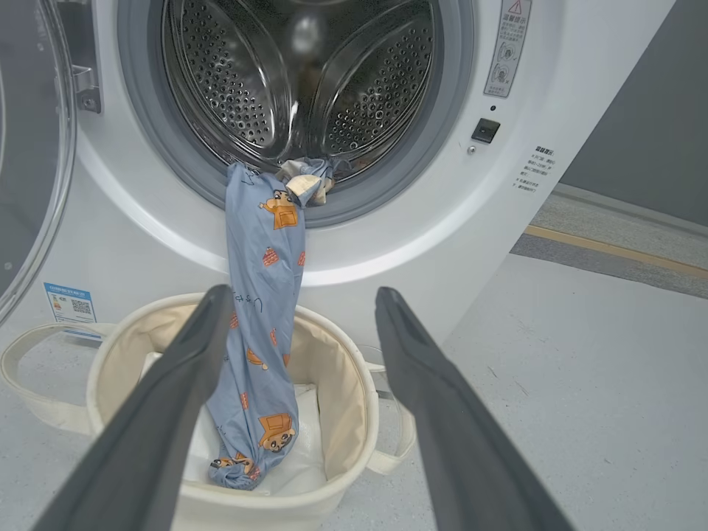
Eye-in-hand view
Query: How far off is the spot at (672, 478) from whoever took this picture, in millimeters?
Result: 736 mm
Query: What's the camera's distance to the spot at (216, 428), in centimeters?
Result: 43.6 cm
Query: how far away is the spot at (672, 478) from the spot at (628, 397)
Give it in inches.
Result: 7.3 in
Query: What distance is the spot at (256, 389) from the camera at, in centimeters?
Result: 43.5 cm
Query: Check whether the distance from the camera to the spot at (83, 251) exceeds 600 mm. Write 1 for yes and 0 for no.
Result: 0
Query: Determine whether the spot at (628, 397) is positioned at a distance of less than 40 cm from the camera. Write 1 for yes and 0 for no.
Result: 0
